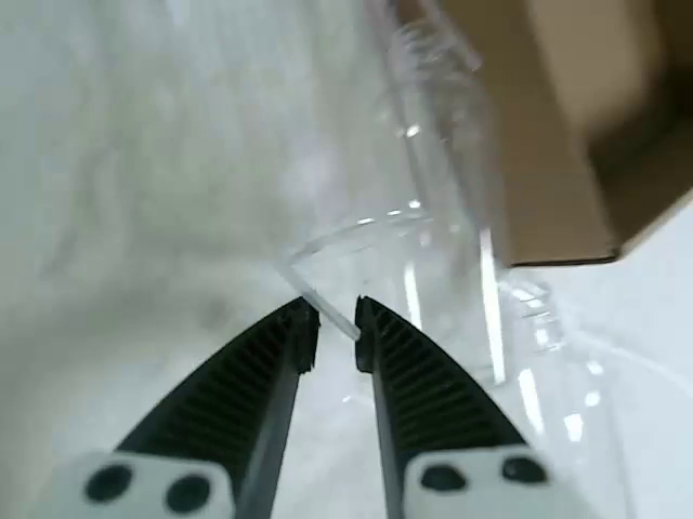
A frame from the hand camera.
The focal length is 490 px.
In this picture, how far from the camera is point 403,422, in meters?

0.093

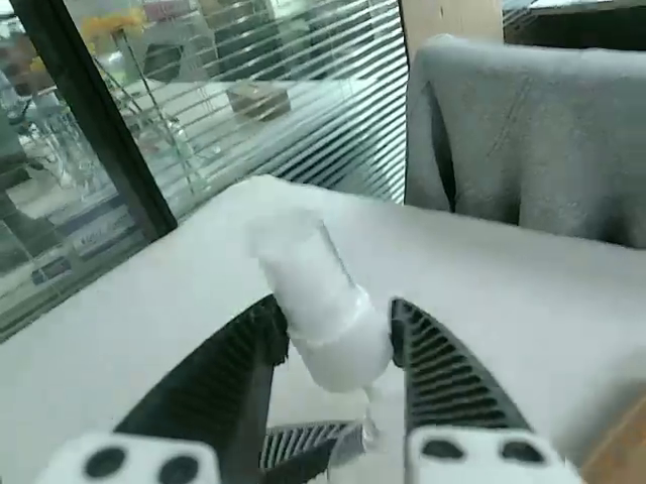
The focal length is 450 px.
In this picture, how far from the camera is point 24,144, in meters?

0.609

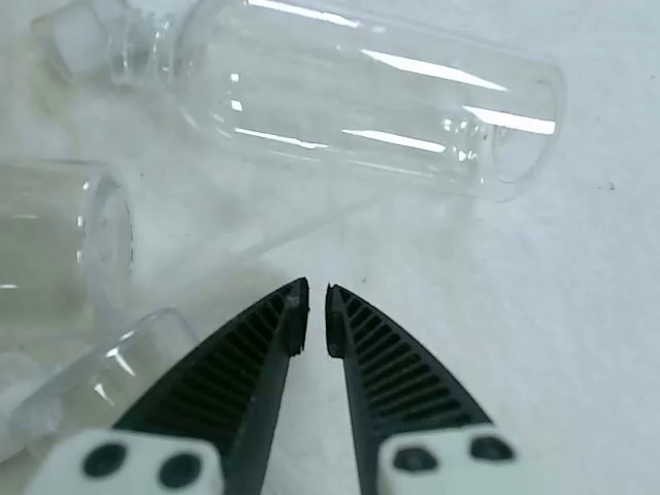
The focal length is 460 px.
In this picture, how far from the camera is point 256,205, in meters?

0.155

